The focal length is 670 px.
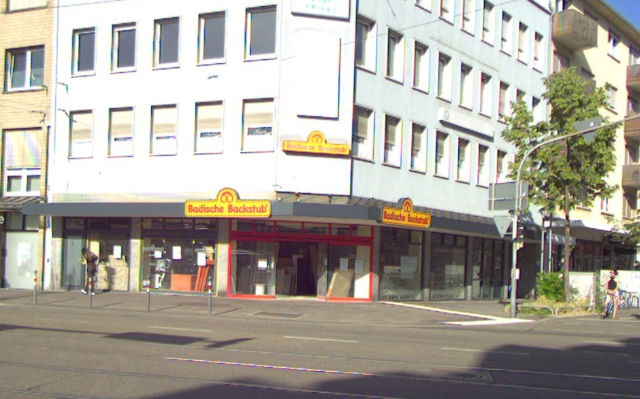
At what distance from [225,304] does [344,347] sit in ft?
28.4

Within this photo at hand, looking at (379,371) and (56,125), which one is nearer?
(379,371)

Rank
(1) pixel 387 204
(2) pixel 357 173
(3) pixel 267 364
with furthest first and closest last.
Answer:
(2) pixel 357 173 > (1) pixel 387 204 > (3) pixel 267 364

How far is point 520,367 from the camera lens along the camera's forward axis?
31.2ft

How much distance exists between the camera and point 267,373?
7.77m

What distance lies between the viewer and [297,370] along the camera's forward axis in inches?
327

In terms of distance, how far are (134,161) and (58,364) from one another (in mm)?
17325

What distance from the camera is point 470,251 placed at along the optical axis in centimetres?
3375

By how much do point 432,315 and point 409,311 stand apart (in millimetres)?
726

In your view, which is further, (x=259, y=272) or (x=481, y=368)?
(x=259, y=272)

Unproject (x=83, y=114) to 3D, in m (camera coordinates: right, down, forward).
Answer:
(-8.99, -3.14, 24.93)

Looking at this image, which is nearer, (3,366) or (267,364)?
(3,366)

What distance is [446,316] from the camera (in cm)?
1945

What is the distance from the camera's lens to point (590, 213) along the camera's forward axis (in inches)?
1680

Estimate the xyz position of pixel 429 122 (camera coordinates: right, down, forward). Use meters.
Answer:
(4.28, -2.92, 28.14)

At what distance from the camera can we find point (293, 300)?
20.9 meters

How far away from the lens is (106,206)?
77.5 feet

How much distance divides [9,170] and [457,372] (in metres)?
22.9

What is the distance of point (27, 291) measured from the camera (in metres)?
19.5

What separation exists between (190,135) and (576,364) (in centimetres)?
1647

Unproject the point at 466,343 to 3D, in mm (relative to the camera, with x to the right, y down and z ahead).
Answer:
(2540, 2448, 12041)

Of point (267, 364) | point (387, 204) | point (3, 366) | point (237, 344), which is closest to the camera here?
point (3, 366)

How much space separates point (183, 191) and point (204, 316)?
905cm
